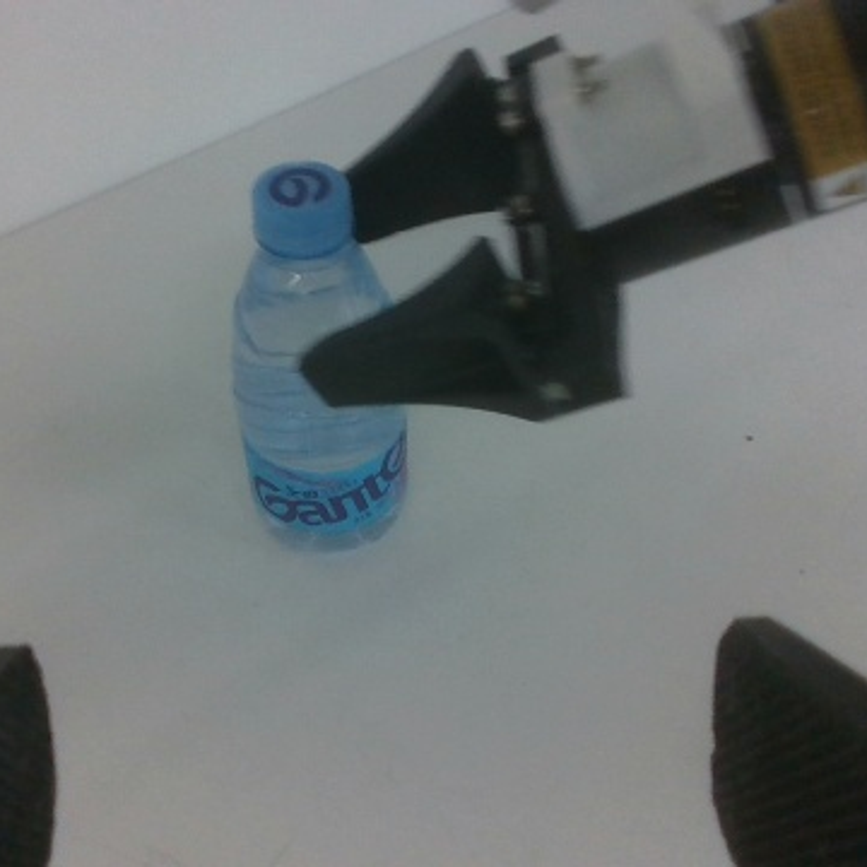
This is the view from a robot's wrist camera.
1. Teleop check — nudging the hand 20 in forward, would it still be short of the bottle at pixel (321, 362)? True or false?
False
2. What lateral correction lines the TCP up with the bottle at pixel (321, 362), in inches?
Left: 0.5 in
